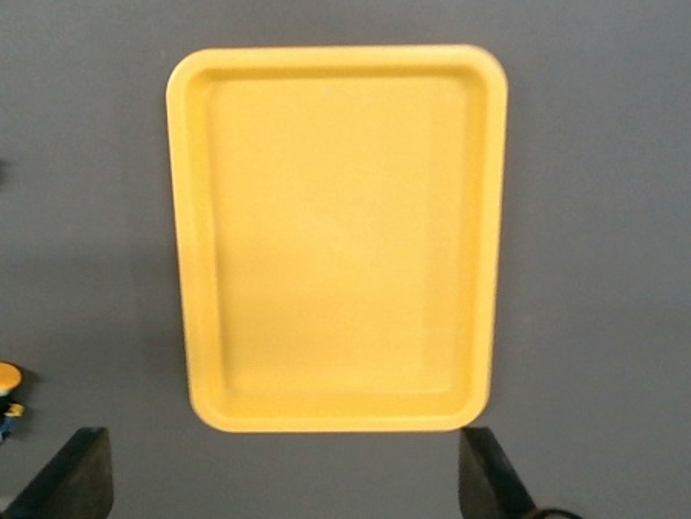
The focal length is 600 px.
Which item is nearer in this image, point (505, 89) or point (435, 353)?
point (505, 89)

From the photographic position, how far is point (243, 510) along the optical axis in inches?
23.87

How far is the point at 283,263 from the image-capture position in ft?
1.725

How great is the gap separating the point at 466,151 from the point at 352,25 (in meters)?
0.139

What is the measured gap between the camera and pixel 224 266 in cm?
52.4

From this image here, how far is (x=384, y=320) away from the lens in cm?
54.6

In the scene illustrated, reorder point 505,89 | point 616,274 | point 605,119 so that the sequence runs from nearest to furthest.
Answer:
1. point 505,89
2. point 605,119
3. point 616,274

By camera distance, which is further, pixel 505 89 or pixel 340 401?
pixel 340 401

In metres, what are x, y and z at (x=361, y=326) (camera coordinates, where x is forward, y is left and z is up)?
(0.547, -0.014, -0.060)

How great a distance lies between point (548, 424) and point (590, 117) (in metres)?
0.290

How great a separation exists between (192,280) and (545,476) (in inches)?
15.59

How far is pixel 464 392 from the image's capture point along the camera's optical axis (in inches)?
21.69

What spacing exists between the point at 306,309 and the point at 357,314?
0.046 meters

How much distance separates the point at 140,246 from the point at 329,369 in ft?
0.676

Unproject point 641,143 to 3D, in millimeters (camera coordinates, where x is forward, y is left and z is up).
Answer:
(507, -248, 98)

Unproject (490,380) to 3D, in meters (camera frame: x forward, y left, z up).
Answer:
(0.569, -0.135, -0.113)

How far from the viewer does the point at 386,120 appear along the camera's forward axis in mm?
491

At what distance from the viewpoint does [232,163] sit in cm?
49.7

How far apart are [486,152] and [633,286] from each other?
194mm

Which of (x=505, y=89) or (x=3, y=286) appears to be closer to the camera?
(x=505, y=89)

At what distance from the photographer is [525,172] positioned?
20.11 inches

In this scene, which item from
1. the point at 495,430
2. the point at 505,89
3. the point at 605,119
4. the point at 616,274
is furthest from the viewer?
the point at 495,430

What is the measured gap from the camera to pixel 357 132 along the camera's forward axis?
1.618ft
